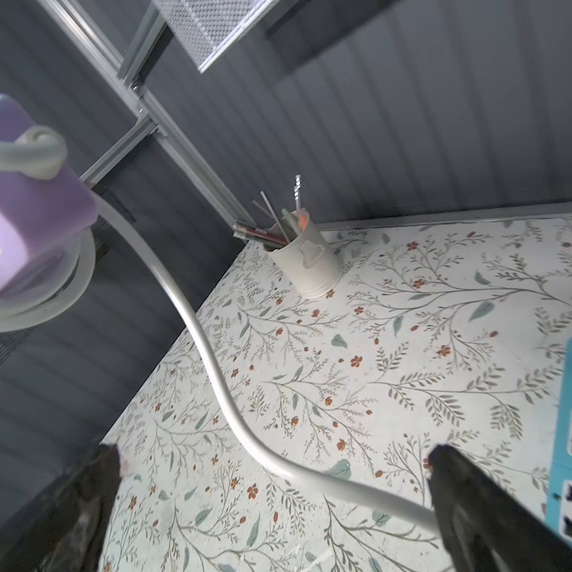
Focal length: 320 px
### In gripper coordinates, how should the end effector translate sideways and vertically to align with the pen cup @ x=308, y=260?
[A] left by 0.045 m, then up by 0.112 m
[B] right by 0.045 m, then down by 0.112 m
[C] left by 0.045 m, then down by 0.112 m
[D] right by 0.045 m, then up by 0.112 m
[B] right by 0.045 m, then down by 0.112 m

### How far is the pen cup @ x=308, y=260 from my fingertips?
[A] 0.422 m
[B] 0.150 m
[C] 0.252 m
[A] 0.422 m

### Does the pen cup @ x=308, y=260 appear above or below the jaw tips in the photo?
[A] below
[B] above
[B] above

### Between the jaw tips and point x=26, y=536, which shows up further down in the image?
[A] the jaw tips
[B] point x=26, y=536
[B] point x=26, y=536

